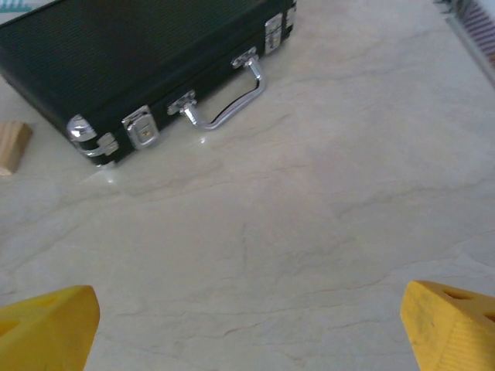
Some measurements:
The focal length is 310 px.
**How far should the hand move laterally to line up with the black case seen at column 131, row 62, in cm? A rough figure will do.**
left 11

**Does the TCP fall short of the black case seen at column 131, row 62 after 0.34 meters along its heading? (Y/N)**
N

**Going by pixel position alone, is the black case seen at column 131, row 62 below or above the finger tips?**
above

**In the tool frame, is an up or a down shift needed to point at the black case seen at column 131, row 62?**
up

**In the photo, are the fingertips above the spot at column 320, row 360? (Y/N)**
Y

